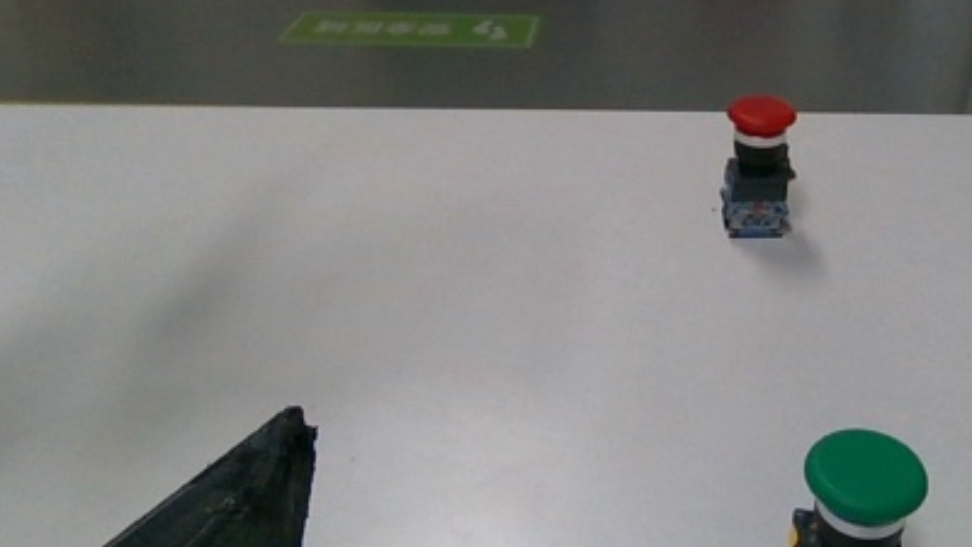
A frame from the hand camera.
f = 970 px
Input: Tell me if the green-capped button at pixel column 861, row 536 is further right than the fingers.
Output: yes
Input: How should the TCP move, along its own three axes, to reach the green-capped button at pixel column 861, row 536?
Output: 6.5 cm right, 15.9 cm down, 13.0 cm forward.
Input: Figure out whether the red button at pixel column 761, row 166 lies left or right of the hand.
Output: right
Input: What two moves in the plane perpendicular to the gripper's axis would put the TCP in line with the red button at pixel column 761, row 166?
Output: 6.9 cm right, 17.1 cm down.
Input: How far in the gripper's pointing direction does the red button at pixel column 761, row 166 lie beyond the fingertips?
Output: Roughly 40.4 cm.
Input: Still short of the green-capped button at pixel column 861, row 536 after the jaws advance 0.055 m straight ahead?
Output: yes
